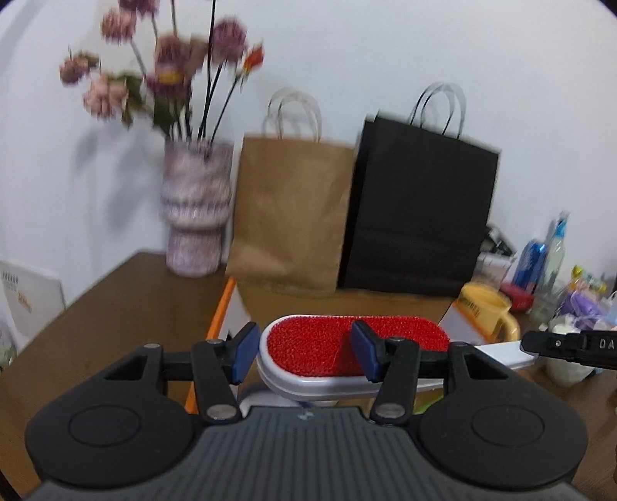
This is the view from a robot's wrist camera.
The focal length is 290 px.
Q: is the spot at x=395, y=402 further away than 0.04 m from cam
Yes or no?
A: yes
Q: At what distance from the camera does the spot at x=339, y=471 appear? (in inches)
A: about 1.6 in
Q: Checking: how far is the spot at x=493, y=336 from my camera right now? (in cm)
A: about 38.4 cm
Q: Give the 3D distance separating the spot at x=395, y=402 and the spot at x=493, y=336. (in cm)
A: about 43.6 cm
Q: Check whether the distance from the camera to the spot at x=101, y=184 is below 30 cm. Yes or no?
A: no
